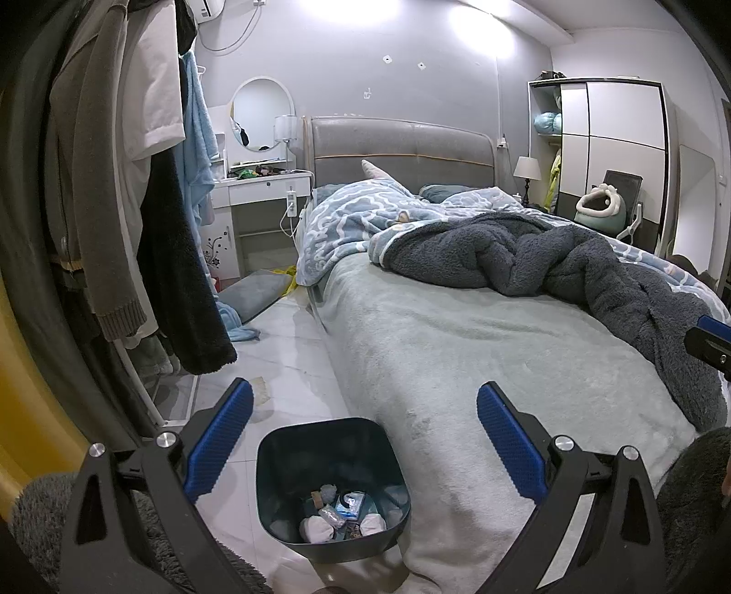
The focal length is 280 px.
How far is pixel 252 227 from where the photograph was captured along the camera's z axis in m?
1.728

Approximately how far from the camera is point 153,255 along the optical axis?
0.430 metres

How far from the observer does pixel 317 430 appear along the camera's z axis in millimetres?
454

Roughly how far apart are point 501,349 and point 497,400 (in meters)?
0.320

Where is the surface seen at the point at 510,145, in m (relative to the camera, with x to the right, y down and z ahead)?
(1.371, -1.454, 2.037)

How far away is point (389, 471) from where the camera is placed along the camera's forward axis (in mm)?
432

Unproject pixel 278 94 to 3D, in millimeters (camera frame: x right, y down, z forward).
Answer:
(-567, -1388, 1440)

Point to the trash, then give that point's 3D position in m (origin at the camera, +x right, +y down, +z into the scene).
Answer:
[337, 518], at (-0.054, 0.464, 0.467)

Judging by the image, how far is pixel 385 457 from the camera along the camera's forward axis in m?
0.430

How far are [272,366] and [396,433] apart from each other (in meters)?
0.761

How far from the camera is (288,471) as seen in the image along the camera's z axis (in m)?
0.468

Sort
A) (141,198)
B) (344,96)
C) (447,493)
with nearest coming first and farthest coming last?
(447,493), (141,198), (344,96)

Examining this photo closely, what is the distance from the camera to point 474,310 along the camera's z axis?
1.577 ft

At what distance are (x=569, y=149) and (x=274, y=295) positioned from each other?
270.6 cm

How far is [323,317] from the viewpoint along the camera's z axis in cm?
94.9

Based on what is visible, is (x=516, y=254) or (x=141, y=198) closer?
(x=141, y=198)

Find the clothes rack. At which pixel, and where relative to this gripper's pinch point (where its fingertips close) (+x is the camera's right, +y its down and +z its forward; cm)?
[150,402], offset (-59.4, 24.8, 45.4)

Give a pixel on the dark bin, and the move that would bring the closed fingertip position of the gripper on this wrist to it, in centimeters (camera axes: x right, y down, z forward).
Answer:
(274, 462), offset (-15.8, 25.3, 29.7)

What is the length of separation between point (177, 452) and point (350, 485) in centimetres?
61.6

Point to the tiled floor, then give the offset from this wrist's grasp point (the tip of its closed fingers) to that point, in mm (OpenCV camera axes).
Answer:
(292, 347), offset (-288, 154, 992)

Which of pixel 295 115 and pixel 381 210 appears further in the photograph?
pixel 295 115
